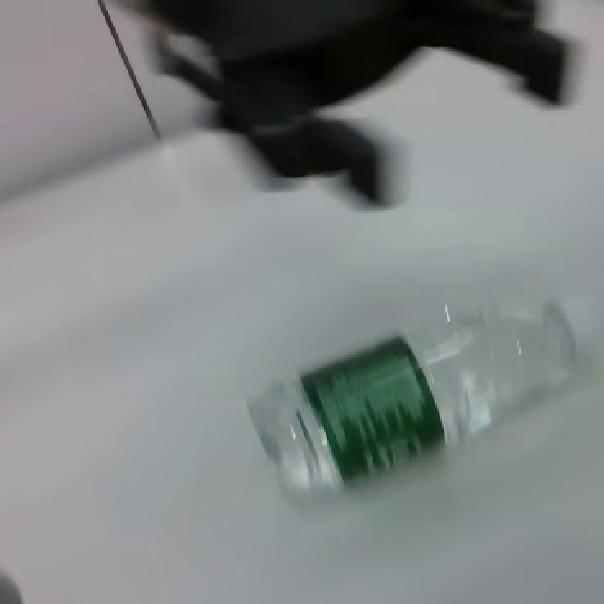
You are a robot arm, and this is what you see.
<question>What's the physical length of the bottle?
A: 17.3 centimetres B: 35.2 centimetres</question>
<answer>A</answer>
